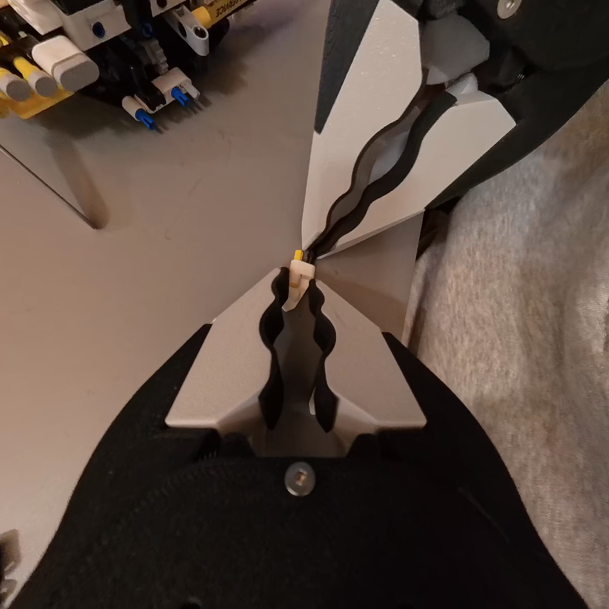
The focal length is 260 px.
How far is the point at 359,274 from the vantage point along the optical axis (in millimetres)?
170

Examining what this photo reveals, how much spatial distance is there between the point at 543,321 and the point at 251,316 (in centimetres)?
15.7

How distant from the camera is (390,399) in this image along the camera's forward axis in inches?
2.75

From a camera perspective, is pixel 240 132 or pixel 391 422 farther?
pixel 240 132

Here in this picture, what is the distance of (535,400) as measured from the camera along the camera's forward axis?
5.03 inches

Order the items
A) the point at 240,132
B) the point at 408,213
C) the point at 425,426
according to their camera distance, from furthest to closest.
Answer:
the point at 240,132 → the point at 408,213 → the point at 425,426

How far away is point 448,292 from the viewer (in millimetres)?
167

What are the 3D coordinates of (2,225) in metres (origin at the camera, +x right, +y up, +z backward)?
(-0.131, 0.034, -0.111)

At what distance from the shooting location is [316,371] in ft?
0.481

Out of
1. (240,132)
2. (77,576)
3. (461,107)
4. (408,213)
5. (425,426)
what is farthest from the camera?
(240,132)

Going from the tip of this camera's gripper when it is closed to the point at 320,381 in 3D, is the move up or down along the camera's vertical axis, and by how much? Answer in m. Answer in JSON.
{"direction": "down", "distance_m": 0.038}

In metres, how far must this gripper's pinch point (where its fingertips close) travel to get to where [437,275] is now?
0.098

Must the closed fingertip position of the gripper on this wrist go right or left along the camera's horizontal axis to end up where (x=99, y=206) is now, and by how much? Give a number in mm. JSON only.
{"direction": "left", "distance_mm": 100}

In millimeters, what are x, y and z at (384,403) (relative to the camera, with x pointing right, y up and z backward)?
(22, -27, -69)

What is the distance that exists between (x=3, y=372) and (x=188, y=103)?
16.4 centimetres

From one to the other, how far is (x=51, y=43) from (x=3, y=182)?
6.2cm

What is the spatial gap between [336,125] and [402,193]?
0.041 metres

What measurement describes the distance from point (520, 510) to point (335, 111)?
12.6 centimetres

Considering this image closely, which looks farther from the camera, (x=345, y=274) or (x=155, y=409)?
(x=345, y=274)

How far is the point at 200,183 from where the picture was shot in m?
0.146

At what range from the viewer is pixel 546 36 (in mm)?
75

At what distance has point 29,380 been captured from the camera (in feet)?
0.339

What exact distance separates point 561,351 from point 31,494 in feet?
0.780

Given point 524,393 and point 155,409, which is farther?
point 524,393

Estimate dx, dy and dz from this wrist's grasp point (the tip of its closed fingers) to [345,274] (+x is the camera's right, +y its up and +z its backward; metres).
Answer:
(0.027, 0.005, -0.014)

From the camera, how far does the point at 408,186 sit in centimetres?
11.3

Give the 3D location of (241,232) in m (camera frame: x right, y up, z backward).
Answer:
(-0.036, 0.042, -0.148)
